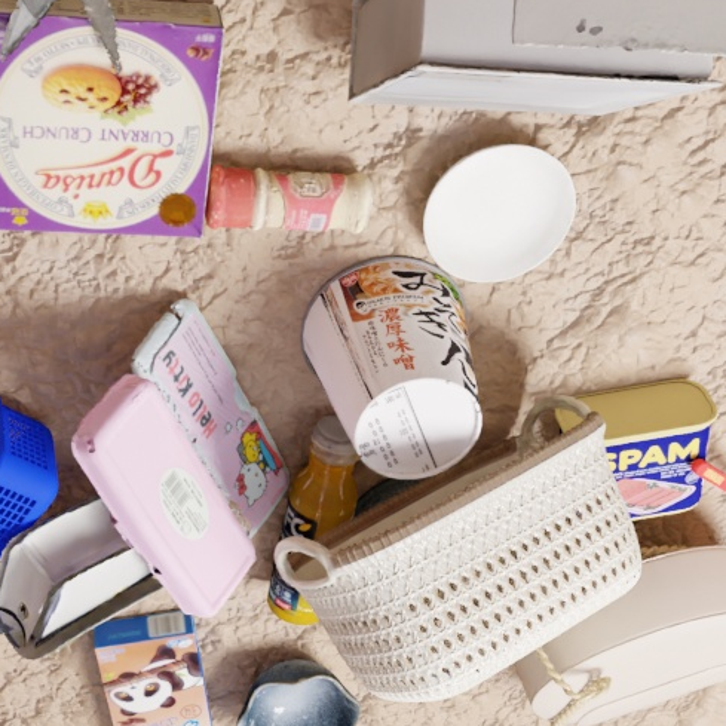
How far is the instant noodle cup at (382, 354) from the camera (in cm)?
95.2
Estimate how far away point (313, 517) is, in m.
1.052
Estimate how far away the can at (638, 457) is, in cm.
106.1
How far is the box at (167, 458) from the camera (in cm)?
98.2
